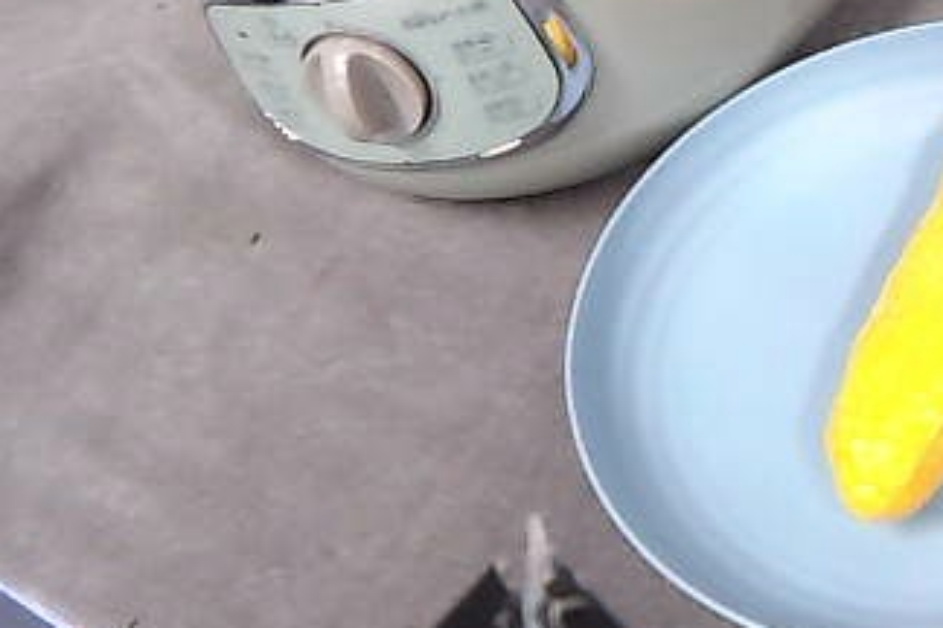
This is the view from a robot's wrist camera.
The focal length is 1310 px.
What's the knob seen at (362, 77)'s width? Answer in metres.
~0.039 metres
